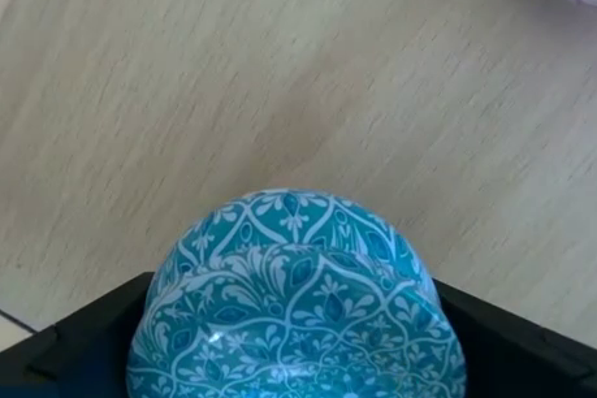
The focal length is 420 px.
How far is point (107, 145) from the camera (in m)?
0.12
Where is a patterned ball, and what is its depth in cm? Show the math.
Pixel: (297, 358)
Edges: (141, 322), (446, 322)
Size in pixels = 446 - 141 = 305 px
Actual size ~ 5.0 cm
Depth = focal length * actual size / size in pixels = 420 * 5.0 / 305 = 6.9 cm
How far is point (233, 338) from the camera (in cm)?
6.7
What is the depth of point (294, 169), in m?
0.12
